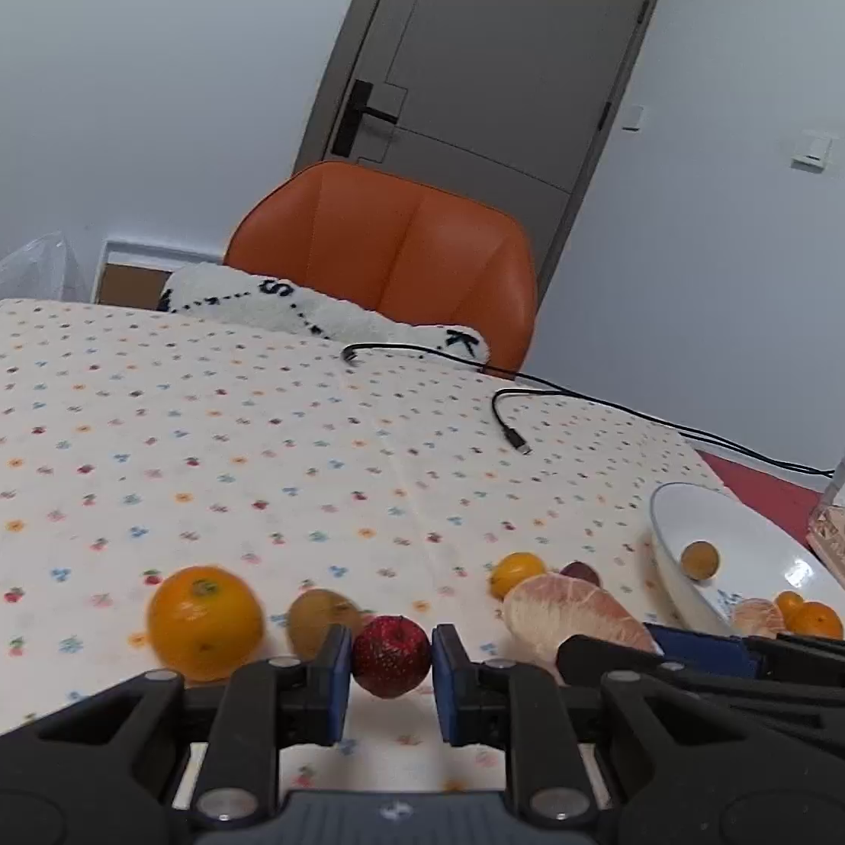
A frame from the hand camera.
Which sits further from the lens, the red strawberry at (390, 663) or the white plate?
Answer:
the white plate
Would you mind estimating how wide the red strawberry at (390, 663) is?
Answer:
2.0 cm
From where this photo was taken, how far away is the orange at (203, 615)?
Answer:
16.4 cm
